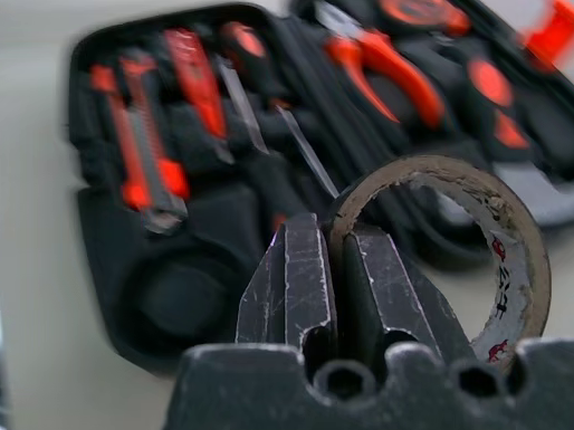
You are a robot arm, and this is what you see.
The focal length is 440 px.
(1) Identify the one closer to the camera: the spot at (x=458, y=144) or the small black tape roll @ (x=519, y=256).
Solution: The small black tape roll @ (x=519, y=256).
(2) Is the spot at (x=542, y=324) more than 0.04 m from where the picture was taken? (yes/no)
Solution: Yes.
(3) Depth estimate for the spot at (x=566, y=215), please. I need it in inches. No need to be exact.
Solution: 8 in.
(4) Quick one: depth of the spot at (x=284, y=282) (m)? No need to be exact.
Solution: 0.07 m.
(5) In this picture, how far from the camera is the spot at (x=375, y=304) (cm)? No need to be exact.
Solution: 7 cm.
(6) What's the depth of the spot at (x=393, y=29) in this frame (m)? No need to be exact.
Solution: 0.30 m.
